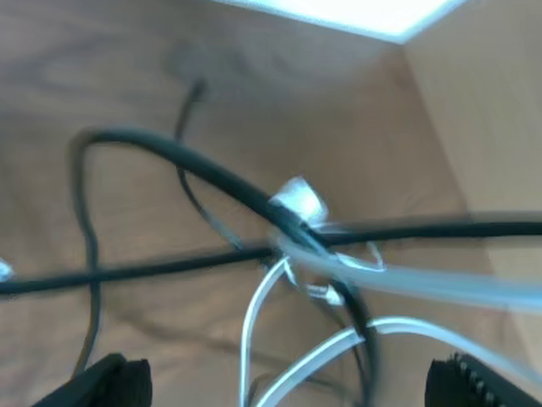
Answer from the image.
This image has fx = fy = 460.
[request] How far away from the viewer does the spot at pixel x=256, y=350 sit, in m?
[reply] Approx. 0.395 metres.
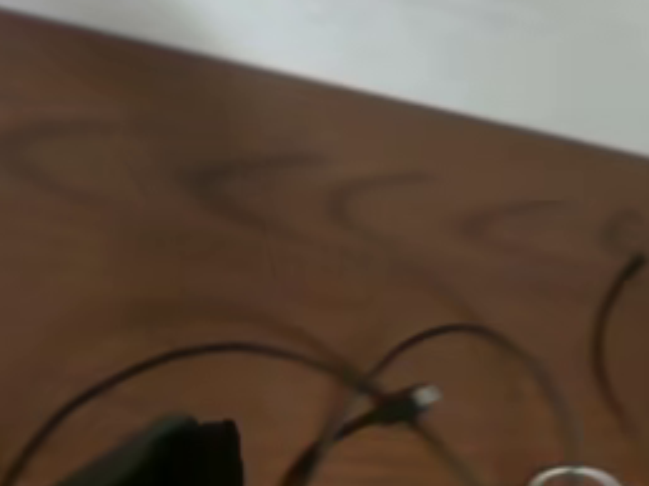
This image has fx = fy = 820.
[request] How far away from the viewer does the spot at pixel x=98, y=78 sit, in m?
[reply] Approx. 0.570 metres.
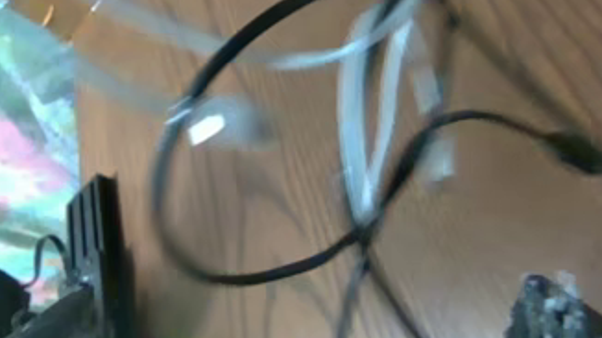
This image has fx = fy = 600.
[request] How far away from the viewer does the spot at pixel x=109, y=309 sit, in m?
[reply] Approx. 0.533 metres.
